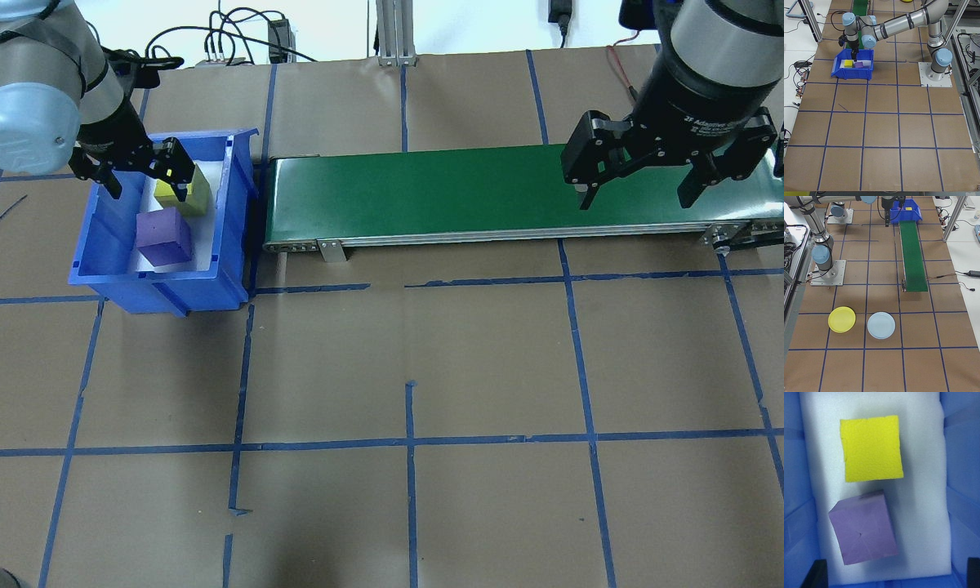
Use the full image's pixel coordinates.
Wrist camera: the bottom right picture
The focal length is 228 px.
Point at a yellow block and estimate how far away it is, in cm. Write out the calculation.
Location: (871, 449)
Endpoints: (868, 418), (874, 480)
Size in pixels = sqrt((874 - 868)**2 + (480 - 418)**2) = 62 px
Actual size ~ 5.9 cm
Distance = focal length * actual size / size in pixels = 228 * 5.9 / 62 = 21.7 cm
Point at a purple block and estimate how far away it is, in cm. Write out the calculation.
Location: (863, 527)
Endpoints: (836, 535), (890, 522)
Size in pixels = sqrt((890 - 836)**2 + (535 - 522)**2) = 56 px
Actual size ~ 5.8 cm
Distance = focal length * actual size / size in pixels = 228 * 5.8 / 56 = 23.6 cm
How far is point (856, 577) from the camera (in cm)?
30.5
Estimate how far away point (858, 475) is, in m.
0.223
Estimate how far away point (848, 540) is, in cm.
23.8
